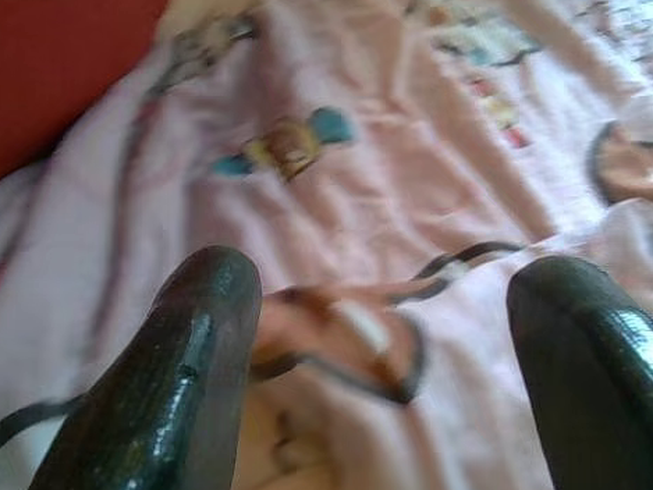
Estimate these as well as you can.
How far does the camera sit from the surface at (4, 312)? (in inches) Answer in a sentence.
The surface at (4, 312) has a depth from the camera of 11.8 in.

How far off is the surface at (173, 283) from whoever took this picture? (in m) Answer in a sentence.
The range from the camera to the surface at (173, 283) is 0.091 m.

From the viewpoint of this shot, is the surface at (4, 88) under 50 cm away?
yes

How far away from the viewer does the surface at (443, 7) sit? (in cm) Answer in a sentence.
The depth of the surface at (443, 7) is 77.3 cm.

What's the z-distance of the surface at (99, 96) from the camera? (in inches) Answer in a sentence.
The distance between the lens and the surface at (99, 96) is 18.5 in.

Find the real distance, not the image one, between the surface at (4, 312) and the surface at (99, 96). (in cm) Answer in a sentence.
The real-world distance between the surface at (4, 312) and the surface at (99, 96) is approximately 23.4 cm.

